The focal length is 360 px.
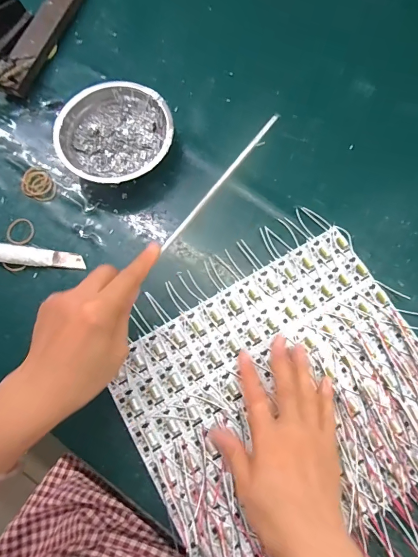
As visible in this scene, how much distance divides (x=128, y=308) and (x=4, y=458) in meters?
0.141

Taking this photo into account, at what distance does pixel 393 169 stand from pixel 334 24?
0.300 m

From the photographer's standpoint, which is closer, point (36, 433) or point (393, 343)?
point (36, 433)

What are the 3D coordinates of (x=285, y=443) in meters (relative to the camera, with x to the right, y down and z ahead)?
(0.063, 0.137, 0.299)

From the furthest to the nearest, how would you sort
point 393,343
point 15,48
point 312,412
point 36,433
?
point 15,48
point 393,343
point 312,412
point 36,433

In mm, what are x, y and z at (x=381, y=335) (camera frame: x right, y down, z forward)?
(171, 57, 358)

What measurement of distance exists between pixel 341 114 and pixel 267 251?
192 mm

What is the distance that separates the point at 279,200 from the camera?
40.4 cm

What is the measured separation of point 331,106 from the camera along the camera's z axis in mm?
428

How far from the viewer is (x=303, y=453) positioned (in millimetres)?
295

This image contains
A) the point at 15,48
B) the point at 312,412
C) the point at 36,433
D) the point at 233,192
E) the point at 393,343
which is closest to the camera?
the point at 36,433

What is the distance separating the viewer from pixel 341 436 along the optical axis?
335mm

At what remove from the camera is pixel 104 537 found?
0.369 m

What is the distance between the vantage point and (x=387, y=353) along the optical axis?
0.356 m

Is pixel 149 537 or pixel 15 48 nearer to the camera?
pixel 149 537

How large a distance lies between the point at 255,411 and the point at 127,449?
13.3 cm

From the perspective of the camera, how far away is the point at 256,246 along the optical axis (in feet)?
1.284

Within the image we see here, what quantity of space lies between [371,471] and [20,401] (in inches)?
11.93

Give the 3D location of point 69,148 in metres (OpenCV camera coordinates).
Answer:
(-0.155, -0.145, 0.402)

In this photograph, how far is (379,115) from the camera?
421 millimetres

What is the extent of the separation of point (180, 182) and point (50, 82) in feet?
0.714

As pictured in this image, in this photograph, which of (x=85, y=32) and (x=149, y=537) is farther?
(x=85, y=32)

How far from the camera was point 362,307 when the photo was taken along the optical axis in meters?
0.371
